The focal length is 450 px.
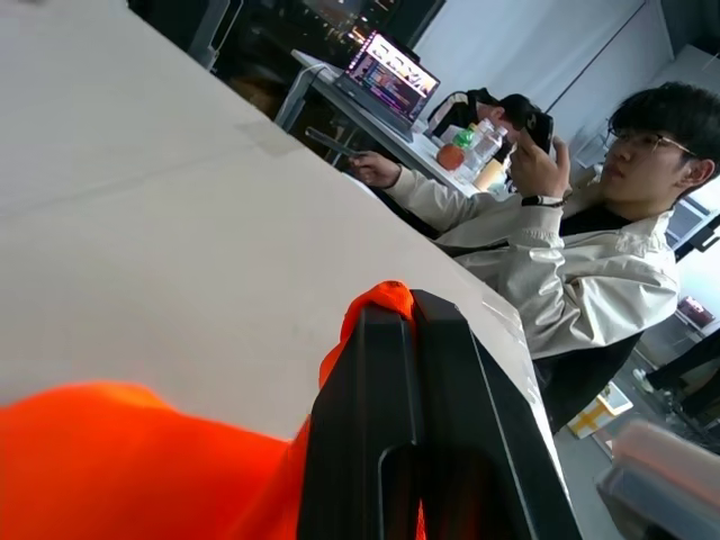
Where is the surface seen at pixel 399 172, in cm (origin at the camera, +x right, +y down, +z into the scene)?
(10.3, -25.3, 113.5)

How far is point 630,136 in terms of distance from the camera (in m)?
0.85

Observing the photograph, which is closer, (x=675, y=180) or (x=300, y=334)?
(x=300, y=334)

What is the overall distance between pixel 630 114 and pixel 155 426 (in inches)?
39.27

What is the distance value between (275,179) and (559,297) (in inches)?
23.00

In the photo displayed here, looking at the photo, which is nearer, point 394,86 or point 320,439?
point 320,439

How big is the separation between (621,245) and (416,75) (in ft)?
3.47

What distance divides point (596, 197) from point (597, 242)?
0.13 meters

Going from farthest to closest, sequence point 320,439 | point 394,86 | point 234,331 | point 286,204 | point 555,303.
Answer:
point 394,86, point 555,303, point 286,204, point 234,331, point 320,439

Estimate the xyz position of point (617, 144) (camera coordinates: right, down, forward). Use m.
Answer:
(0.514, -0.255, 0.877)

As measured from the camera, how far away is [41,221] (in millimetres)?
229

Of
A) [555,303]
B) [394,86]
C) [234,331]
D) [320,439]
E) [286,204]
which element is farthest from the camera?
[394,86]

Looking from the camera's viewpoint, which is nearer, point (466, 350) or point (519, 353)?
point (466, 350)

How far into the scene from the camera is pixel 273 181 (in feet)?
1.46

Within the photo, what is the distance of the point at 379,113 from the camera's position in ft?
4.85

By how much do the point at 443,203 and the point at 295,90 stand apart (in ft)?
2.15

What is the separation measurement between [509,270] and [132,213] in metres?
0.69

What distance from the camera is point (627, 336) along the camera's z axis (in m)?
0.83

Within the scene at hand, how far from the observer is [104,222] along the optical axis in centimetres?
25.6

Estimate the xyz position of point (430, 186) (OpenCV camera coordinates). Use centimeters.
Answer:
(18.7, -22.7, 117.9)

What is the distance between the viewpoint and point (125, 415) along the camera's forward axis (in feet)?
0.51

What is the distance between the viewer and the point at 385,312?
81 millimetres

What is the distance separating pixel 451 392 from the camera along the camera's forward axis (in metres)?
0.06
